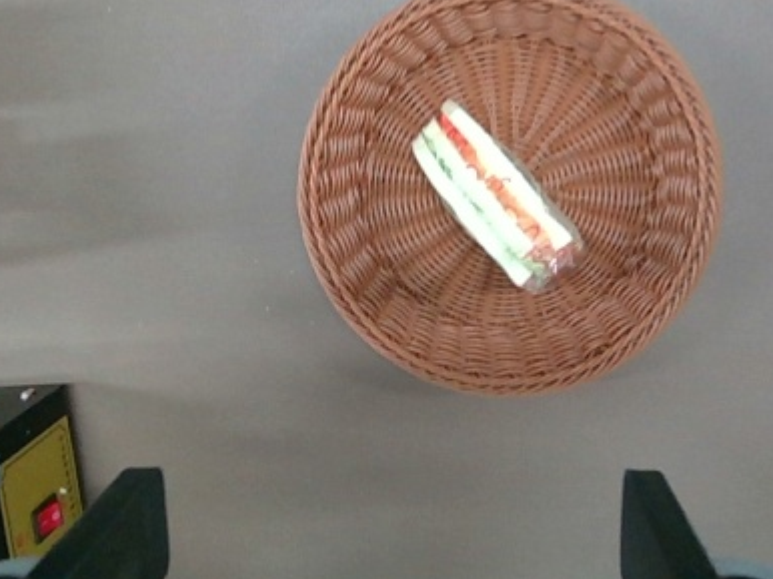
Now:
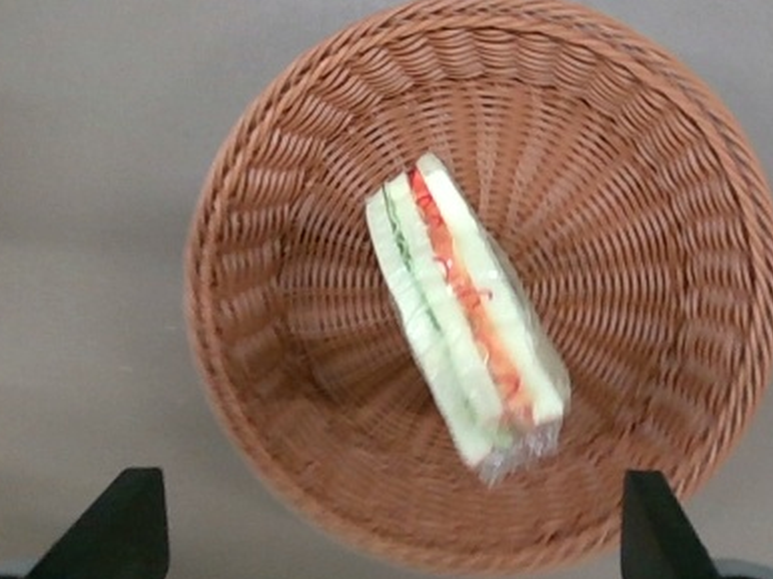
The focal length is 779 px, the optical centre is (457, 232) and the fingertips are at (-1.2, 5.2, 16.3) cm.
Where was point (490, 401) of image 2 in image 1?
[523, 243]
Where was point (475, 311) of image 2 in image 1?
[501, 192]
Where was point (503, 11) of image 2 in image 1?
out of view
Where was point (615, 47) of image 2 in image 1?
out of view
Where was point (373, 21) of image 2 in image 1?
[390, 17]
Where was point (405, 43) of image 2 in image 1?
[415, 27]
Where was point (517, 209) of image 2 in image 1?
[518, 126]
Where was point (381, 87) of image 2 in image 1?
[405, 63]
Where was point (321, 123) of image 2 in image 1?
[369, 97]
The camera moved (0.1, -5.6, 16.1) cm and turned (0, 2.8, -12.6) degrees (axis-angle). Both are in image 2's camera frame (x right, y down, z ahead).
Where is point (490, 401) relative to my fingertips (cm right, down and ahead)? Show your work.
Match in image 1: (523, 243)
Lens distortion: small
Corrected for the turn = (523, 243) rotated by (0, -2.8, 12.6) degrees = (481, 253)
Parallax in y = 253 - 401 = -148 px
Pixels from centre = 253 - 232 = 21 px
Depth = (focal length * move down - pixels from centre * move ahead) / parallax = (779 * (-5.6) - 21 * 16.1) / (-148) = (-4362.4 - 338.1) / (-148) = -4700.5 / (-148) = 31.8 cm
Right of the camera = (x - centre x) * depth / focal length = (490 - 457) * 31.8 / 779 = 1.3 cm
Down from the camera = (y - centre y) * depth / focal length = (401 - 232) * 31.8 / 779 = 6.9 cm
From the fingertips = (right, down, depth) - fingertips = (1.3, 6.9, 31.8) - (-1.2, 5.2, 16.3) = (2.5, 1.7, 15.5) cm
If I closed now, would that point be between the fingertips? no
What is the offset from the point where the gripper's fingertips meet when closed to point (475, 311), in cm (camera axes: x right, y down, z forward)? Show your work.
Match in image 1: (501, 192)
Lens distortion: small
Corrected for the turn = (501, 192) rotated by (0, -2.8, 12.6) degrees = (471, 198)
Parallax in y = 198 - 311 = -113 px
Pixels from centre = 198 - 232 = -34 px
Depth = (focal length * move down - pixels from centre * move ahead) / parallax = (779 * (-5.6) - (-34) * 16.1) / (-113) = (-4362.4 - (-547.4)) / (-113) = -3815 / (-113) = 33.8 cm
Right of the camera = (x - centre x) * depth / focal length = (475 - 457) * 33.8 / 779 = 0.8 cm
Down from the camera = (y - centre y) * depth / focal length = (311 - 232) * 33.8 / 779 = 3.4 cm
From the fingertips = (right, down, depth) - fingertips = (0.8, 3.4, 33.8) - (-1.2, 5.2, 16.3) = (2.0, -1.8, 17.5) cm
If I closed now, would that point be between the fingertips? no
